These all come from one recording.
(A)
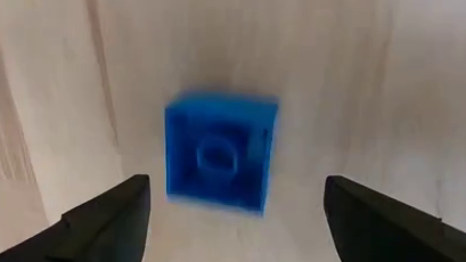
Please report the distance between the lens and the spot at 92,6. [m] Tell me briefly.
Approximately 0.119 m.

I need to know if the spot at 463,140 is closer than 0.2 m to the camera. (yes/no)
yes

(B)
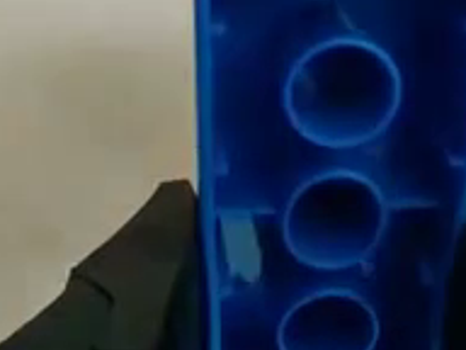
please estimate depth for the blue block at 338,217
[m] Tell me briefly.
I'd say 0.084 m.

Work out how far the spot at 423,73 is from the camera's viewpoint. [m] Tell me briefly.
The camera is 0.078 m from the spot at 423,73.

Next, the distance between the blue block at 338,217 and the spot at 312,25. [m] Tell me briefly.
Somewhere around 0.022 m.

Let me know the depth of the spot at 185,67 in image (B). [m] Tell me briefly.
Around 0.189 m.

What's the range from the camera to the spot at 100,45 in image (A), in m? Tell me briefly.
The depth is 0.124 m.

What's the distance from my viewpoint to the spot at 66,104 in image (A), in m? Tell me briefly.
About 0.139 m.

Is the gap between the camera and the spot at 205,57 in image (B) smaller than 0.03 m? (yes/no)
no

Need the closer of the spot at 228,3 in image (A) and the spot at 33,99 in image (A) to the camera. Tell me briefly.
Looks like the spot at 228,3 in image (A).

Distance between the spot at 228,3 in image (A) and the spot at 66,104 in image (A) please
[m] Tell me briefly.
I'd say 0.075 m.

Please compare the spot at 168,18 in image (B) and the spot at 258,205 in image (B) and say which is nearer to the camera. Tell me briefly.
The spot at 258,205 in image (B) is closest.

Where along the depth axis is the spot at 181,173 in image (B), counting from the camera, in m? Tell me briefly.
That's 0.194 m.

